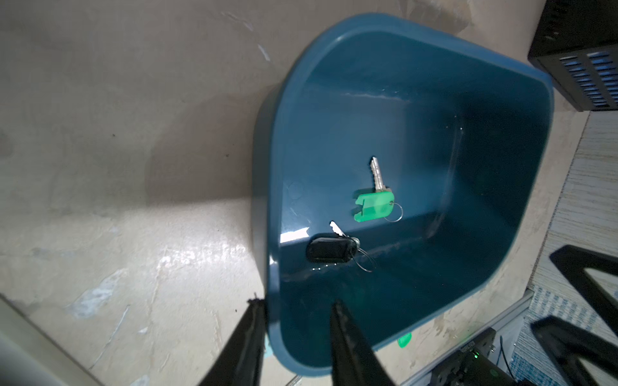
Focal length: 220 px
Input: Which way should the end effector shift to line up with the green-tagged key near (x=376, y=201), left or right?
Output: Right.
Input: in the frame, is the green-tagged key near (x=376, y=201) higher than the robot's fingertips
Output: Yes.
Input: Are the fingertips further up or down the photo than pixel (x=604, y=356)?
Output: Up.
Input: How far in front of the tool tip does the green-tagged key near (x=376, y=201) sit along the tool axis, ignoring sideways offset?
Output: About 10.0 cm.
